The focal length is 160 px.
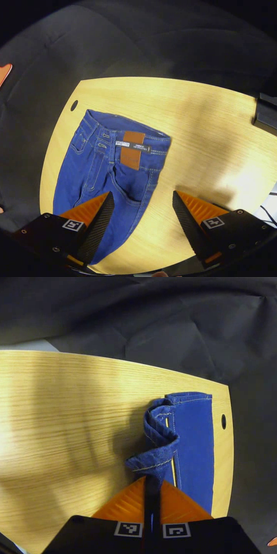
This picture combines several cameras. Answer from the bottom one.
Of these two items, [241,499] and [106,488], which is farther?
[241,499]

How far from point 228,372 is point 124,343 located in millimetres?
528

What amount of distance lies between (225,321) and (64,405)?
2.187ft

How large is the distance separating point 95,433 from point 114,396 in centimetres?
6.2

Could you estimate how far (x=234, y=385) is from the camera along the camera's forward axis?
0.653 m

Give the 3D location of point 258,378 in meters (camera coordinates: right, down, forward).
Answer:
(0.531, -0.192, 0.538)

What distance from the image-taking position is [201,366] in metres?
0.654

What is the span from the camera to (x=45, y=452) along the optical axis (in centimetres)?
13.9

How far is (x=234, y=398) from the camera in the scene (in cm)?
66.8

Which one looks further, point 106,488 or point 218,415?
point 218,415

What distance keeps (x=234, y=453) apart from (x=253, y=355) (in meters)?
0.563

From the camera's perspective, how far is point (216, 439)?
48.8 centimetres

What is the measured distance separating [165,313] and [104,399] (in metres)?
0.569

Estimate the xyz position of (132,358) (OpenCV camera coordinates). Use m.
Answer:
(-0.036, -0.316, 0.724)

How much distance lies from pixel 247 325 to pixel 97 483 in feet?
2.473

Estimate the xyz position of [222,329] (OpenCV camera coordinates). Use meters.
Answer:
(0.335, -0.406, 0.490)

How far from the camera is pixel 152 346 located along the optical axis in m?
0.647

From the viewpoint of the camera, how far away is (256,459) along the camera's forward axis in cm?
57.9

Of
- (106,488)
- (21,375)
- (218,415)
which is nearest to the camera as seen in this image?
(21,375)

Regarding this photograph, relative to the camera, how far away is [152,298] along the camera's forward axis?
0.454m

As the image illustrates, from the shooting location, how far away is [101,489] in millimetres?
180

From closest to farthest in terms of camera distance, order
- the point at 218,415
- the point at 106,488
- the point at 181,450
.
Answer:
the point at 106,488 → the point at 181,450 → the point at 218,415

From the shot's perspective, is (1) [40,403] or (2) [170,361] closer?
(1) [40,403]
